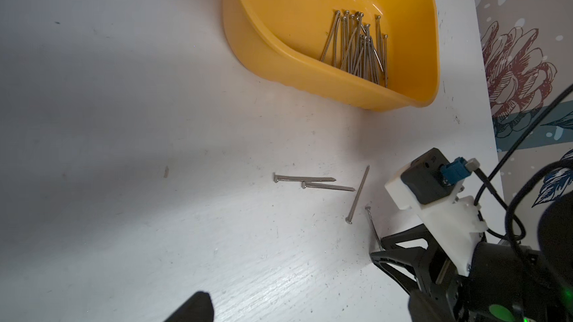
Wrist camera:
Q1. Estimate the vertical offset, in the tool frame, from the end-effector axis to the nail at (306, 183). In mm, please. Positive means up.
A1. -22

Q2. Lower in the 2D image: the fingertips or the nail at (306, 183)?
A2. the fingertips

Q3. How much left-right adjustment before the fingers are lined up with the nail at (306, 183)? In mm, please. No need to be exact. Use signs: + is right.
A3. -6

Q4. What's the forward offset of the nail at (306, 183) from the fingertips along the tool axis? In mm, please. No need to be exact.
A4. 136

